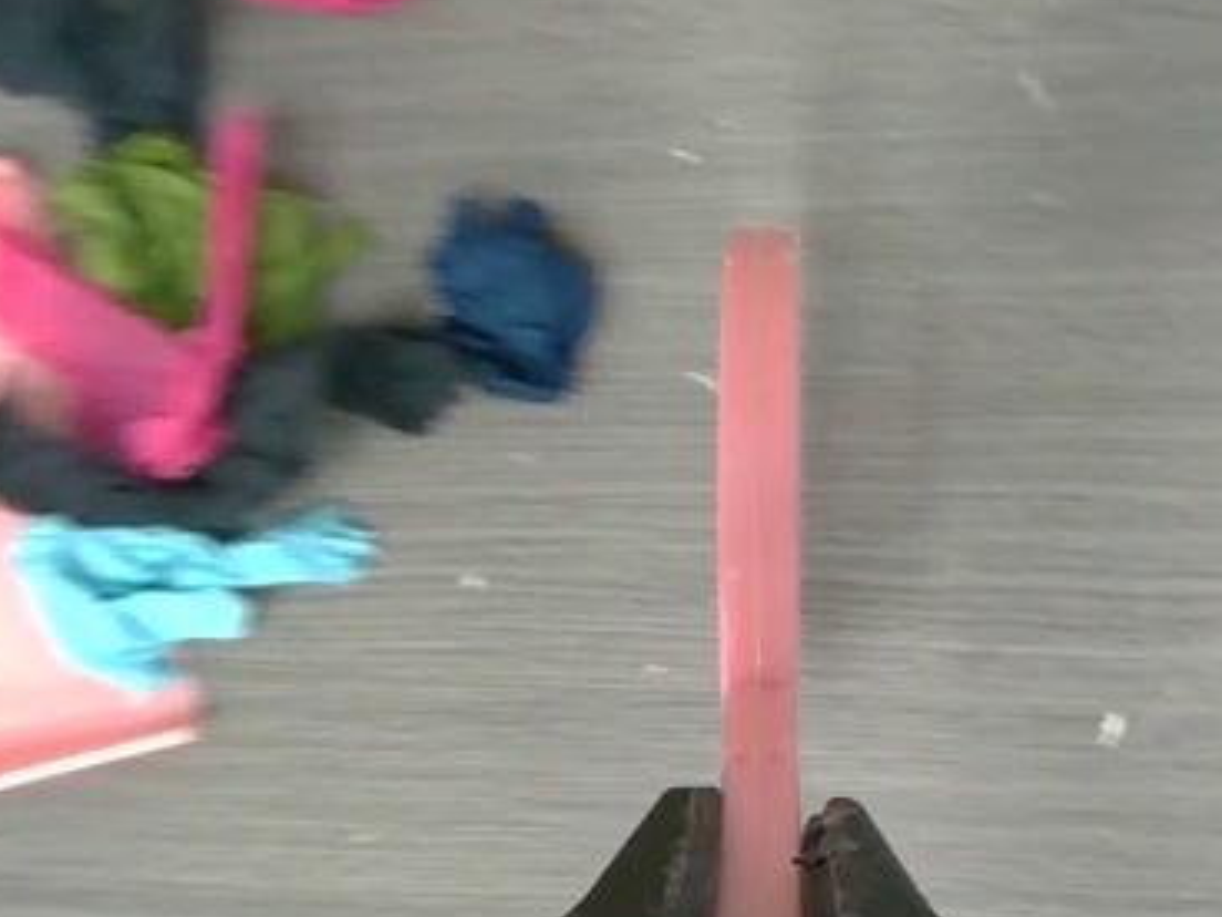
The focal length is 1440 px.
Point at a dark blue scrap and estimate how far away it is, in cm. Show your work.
Location: (513, 280)
Opposite edges: (513, 201), (513, 397)
Apparent size = 397 - 201 = 196 px
Physical size ≈ 4.4 cm
Distance from the camera = focal length * physical size / apparent size = 1440 * 4.4 / 196 = 32.3 cm
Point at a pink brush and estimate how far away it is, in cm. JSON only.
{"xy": [151, 373], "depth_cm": 33.1}
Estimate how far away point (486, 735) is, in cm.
36.2
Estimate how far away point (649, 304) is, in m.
0.328
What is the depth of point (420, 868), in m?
0.375
